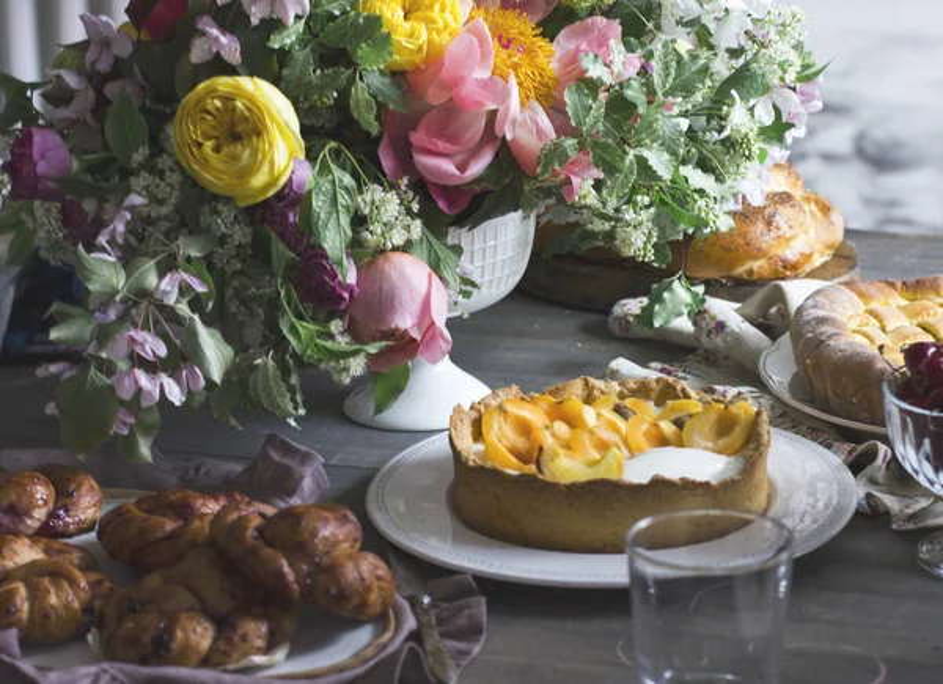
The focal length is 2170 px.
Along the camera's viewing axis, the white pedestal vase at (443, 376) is 1.60 meters out.
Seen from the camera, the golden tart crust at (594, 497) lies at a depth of 1.30 meters.
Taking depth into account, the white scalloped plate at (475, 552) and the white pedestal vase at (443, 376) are 0.29 meters apart.
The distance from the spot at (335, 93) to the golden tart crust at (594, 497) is 0.31 meters.
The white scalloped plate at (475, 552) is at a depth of 1.33 meters.
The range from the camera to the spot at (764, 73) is 1.52 meters.
